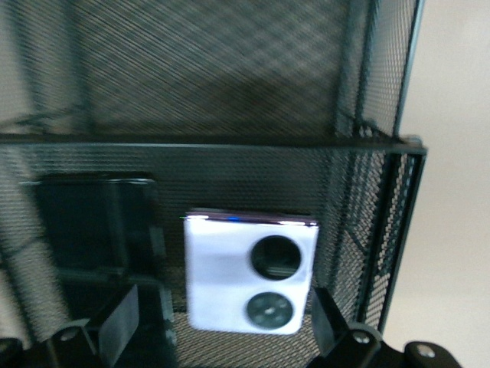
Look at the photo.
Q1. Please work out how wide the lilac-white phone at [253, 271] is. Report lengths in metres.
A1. 0.078 metres

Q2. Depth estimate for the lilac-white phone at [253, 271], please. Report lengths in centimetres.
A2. 17.9 centimetres

